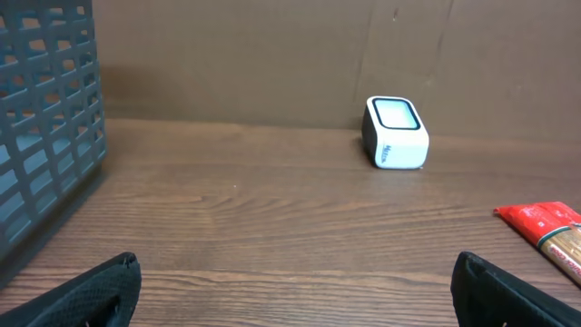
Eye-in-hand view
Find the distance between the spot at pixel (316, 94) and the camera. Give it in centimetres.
60.4 cm

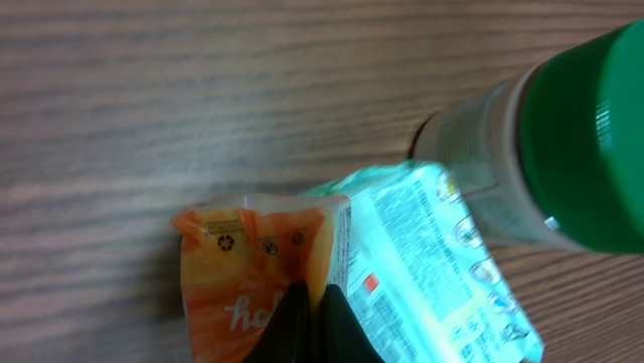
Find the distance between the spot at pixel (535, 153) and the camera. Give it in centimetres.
10.1 cm

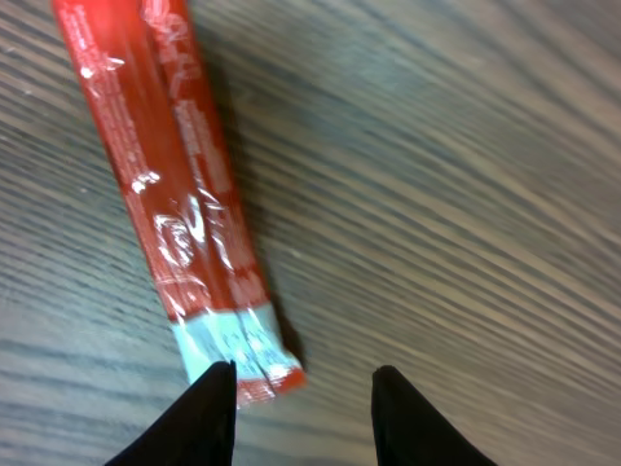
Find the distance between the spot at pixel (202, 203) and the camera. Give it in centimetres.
10.8 cm

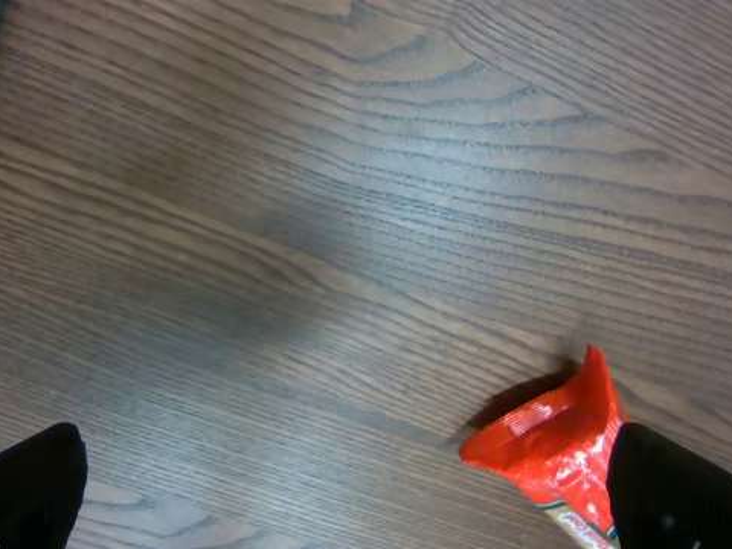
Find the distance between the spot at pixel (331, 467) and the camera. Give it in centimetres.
28.5 cm

